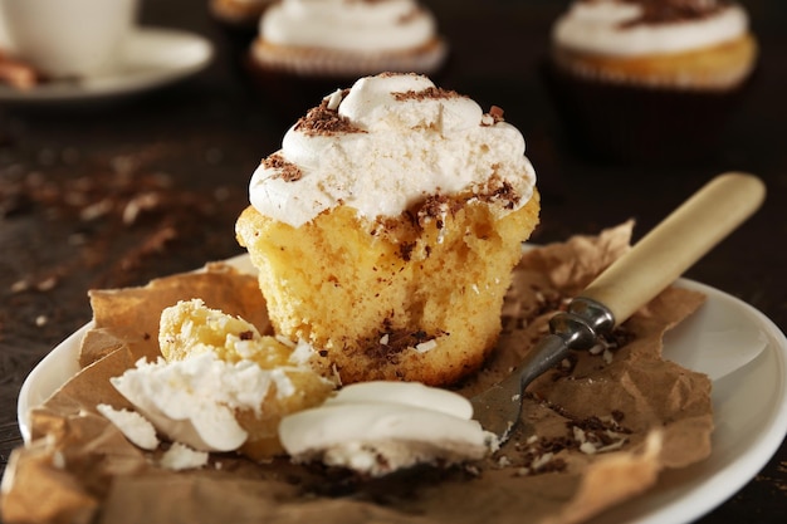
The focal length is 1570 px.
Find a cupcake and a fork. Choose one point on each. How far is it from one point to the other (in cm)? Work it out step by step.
Cupcake: pixel (392, 229), depth ≈ 34.8 cm
Fork: pixel (626, 288), depth ≈ 36.9 cm
Gap in the image plane ≈ 5.7 cm
Depth gap = 36.9 − 34.8 = 2.1 cm
Straight-line distance = √(gap in the image plane² + depth gap²) = √(5.7² + 2.1²) = 6.1 cm
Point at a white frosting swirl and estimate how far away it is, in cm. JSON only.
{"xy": [392, 153], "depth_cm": 34.4}
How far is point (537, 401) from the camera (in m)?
0.35
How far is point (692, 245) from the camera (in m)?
0.38
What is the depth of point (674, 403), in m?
0.34
